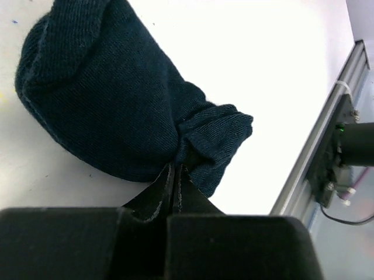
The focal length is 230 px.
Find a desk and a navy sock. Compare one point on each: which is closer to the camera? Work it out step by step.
Desk: pixel (245, 47), depth: about 21.6 cm
Navy sock: pixel (111, 99), depth: about 10.9 cm
Comparison: 10.9 < 21.6
Closer: navy sock
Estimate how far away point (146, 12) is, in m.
0.147
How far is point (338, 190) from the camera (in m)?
0.364
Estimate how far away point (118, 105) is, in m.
0.111
